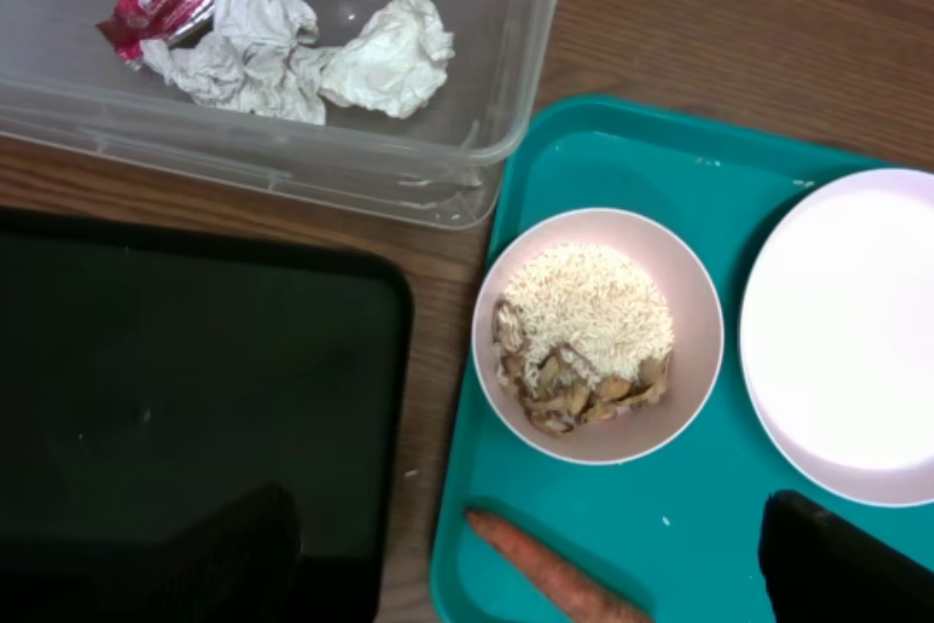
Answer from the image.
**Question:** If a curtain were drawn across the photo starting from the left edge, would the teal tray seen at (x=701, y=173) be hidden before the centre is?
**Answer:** no

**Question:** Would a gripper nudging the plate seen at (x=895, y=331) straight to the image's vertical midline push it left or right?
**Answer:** left

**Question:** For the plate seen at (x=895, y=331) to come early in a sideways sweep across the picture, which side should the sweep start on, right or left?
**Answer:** right

